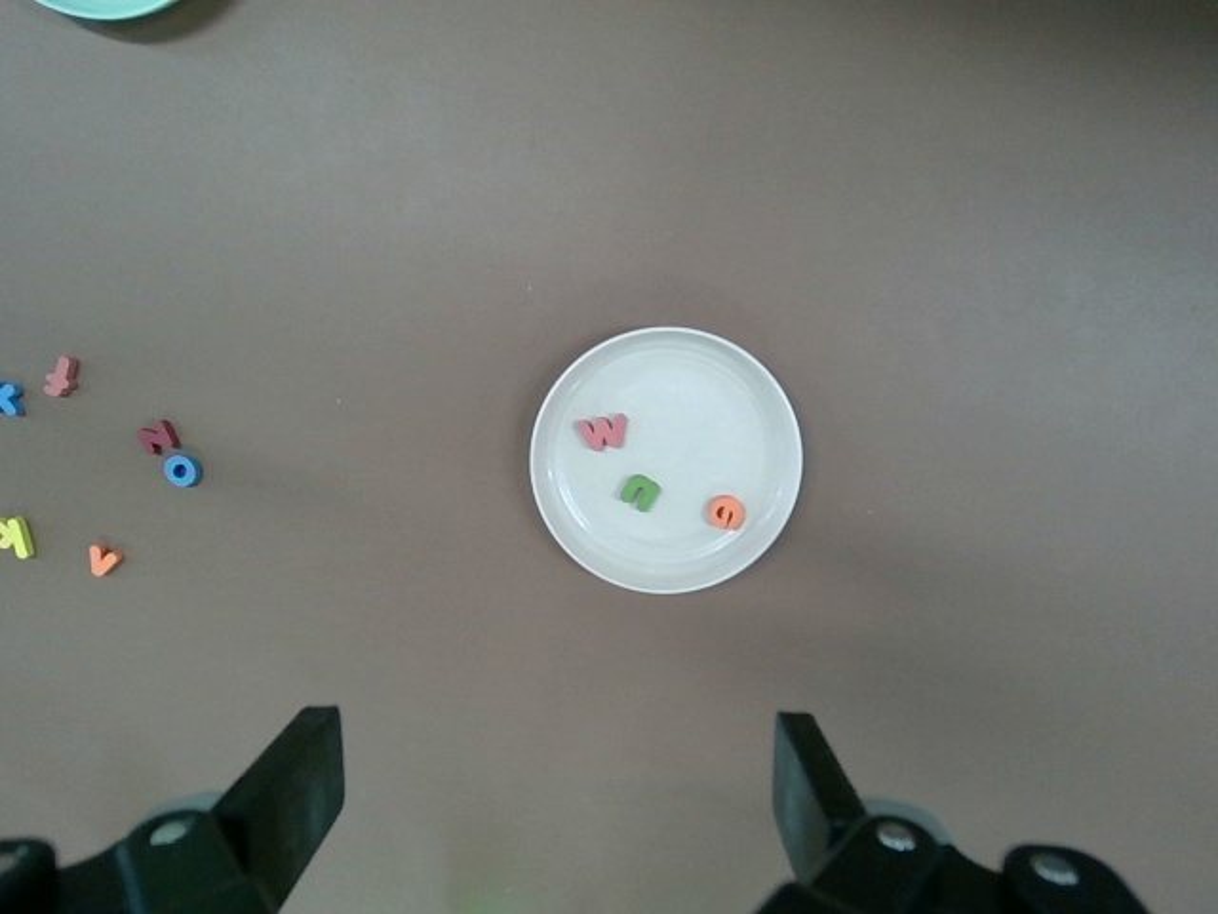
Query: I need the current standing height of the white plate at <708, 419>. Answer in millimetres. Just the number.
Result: 18
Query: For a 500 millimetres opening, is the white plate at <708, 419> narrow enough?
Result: Yes
